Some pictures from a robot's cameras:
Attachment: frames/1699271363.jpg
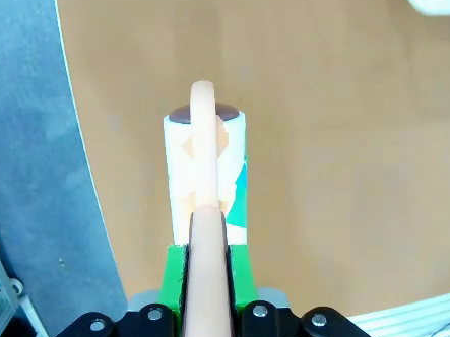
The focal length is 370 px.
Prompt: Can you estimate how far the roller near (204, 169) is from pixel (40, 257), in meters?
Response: 1.592

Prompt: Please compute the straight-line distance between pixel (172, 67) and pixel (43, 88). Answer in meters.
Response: 1.049

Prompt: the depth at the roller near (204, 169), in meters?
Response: 0.156

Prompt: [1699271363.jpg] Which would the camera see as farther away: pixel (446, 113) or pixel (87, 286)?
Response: pixel (87, 286)

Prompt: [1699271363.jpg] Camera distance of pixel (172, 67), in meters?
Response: 0.392

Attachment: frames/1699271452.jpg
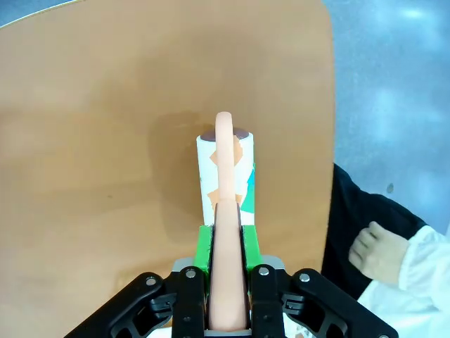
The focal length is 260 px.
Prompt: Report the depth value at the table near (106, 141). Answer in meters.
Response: 0.216

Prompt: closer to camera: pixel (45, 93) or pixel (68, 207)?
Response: pixel (45, 93)

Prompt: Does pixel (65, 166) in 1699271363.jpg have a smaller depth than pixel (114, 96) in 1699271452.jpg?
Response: nope

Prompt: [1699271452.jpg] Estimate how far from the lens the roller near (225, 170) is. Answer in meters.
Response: 0.156

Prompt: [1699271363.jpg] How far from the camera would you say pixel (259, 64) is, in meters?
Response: 0.393

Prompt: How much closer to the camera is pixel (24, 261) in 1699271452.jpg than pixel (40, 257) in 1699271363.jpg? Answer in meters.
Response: 1.248

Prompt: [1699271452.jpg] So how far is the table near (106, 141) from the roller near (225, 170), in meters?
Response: 0.127

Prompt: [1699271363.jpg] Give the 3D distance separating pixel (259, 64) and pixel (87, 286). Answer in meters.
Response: 1.453

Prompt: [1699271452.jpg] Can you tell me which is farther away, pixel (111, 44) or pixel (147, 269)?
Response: pixel (147, 269)

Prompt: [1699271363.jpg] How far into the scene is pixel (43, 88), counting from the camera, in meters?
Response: 1.225

